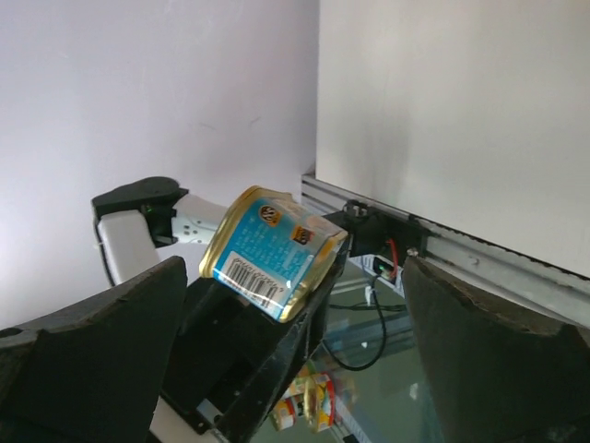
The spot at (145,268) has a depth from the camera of 0.43 meters.
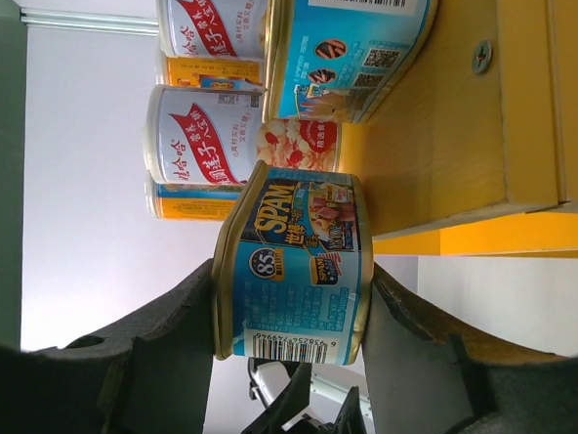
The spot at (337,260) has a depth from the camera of 0.12 meters.
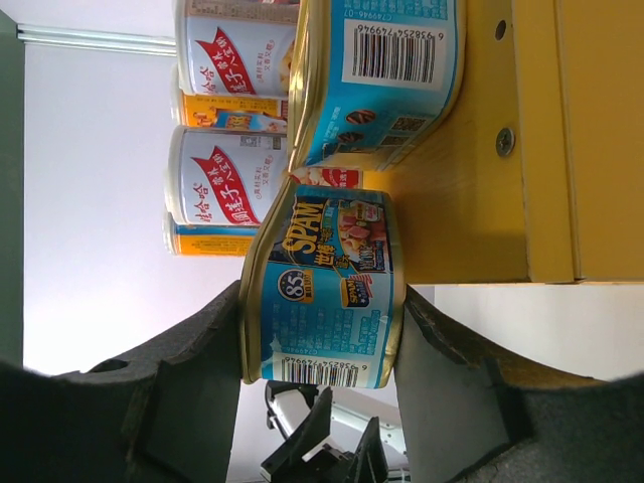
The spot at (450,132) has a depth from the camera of 0.13 meters.
